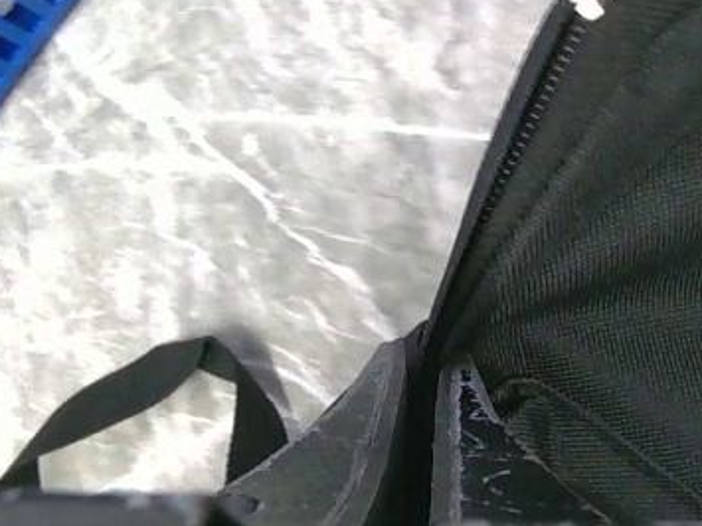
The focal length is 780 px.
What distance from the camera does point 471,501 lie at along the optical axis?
7.7cm

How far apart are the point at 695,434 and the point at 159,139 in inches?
9.58

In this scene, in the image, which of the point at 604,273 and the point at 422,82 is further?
the point at 422,82

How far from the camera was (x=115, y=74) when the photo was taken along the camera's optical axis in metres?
0.347

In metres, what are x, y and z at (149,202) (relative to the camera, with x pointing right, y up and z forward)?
(-0.081, 0.025, 0.332)

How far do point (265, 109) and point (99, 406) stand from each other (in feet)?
0.445

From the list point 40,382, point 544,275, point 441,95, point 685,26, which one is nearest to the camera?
point 685,26

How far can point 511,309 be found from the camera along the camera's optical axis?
175 millimetres

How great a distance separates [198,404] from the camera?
1.019 feet

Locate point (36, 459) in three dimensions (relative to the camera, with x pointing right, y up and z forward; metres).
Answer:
(-0.125, -0.079, 0.328)

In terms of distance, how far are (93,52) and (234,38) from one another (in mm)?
65

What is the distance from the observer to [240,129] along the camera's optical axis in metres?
0.323

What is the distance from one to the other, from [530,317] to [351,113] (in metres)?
0.154

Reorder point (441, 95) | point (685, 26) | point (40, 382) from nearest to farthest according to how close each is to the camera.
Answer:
point (685, 26)
point (441, 95)
point (40, 382)

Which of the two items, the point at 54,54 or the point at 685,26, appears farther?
the point at 54,54

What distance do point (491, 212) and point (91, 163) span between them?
25.3 centimetres

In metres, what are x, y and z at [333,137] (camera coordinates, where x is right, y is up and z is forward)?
(-0.006, 0.049, 0.310)

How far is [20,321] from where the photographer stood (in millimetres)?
342

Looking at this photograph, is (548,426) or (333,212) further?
(333,212)

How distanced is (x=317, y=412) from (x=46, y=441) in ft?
0.377

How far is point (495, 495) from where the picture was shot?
7.9cm

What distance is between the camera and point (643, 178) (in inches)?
6.48

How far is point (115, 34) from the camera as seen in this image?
35.0 centimetres
